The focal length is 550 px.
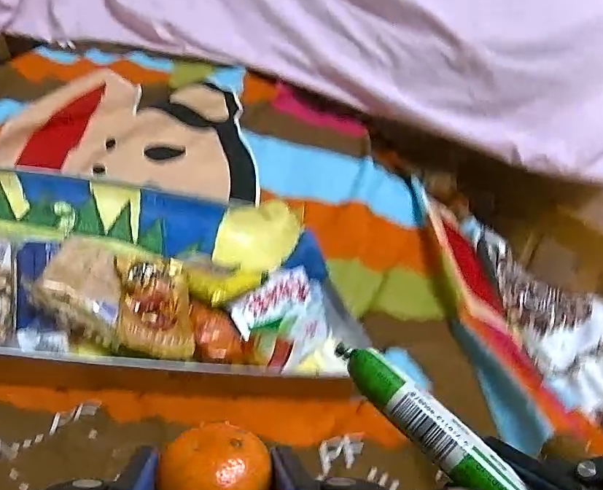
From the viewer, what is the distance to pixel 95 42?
0.74 meters

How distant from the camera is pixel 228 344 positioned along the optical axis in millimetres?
402

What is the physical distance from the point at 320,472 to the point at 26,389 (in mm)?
206

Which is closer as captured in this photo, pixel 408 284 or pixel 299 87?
pixel 408 284

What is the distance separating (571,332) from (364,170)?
1.094 feet

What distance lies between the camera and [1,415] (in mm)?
268

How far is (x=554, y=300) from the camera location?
0.65m

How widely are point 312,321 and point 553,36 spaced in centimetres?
60.6

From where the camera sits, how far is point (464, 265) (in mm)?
658

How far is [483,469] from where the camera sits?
0.592 feet

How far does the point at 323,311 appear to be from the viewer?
1.629 feet

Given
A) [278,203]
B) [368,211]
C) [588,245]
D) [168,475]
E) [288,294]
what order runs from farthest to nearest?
[588,245] → [368,211] → [278,203] → [288,294] → [168,475]

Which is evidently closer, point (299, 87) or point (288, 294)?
point (288, 294)

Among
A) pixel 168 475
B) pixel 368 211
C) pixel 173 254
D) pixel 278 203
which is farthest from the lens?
pixel 368 211

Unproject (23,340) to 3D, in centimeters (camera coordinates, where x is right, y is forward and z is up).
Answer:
(-19.2, 33.5, -6.3)

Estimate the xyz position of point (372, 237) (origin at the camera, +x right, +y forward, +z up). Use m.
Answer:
(0.087, 0.655, 0.010)

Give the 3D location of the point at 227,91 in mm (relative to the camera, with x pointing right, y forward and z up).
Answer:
(-93, 706, 209)

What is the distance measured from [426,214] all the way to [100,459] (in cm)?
53.8

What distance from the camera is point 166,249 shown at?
0.53 m

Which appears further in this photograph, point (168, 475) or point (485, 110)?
point (485, 110)

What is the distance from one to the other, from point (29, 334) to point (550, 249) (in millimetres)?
779

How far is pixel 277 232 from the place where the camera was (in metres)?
0.59

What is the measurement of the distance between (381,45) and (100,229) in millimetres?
503
